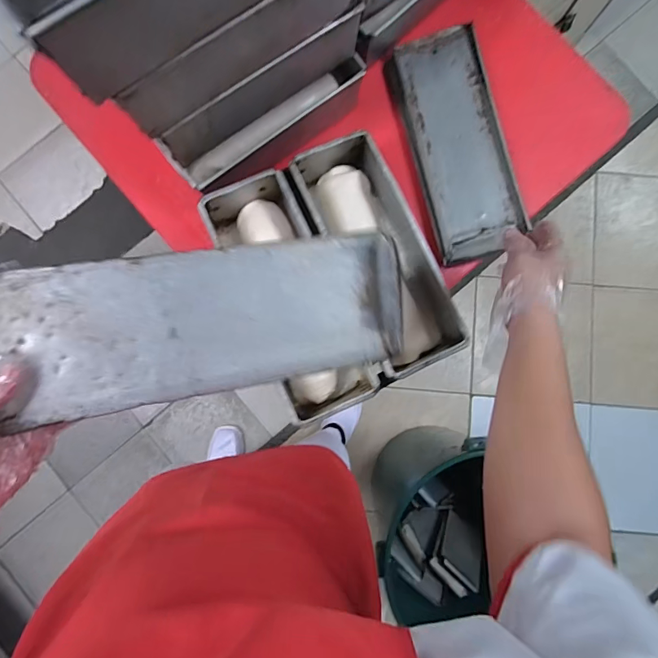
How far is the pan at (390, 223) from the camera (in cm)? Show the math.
Edge pixels: (322, 145), (437, 361)
Real size ≈ 37.8 cm
Size in the image = sqrt((437 - 322)^2 + (361 - 145)^2) = 245 px
Focal length ≈ 410 px
Distance from the camera = focal length * real size / size in the image = 410 * 37.8 / 245 = 63.3 cm
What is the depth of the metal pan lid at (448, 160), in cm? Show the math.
Edge pixels: (422, 37), (486, 258)
Real size ≈ 38.3 cm
Size in the image = sqrt((486 - 422)^2 + (258 - 37)^2) = 230 px
Distance from the camera = focal length * real size / size in the image = 410 * 38.3 / 230 = 68.3 cm
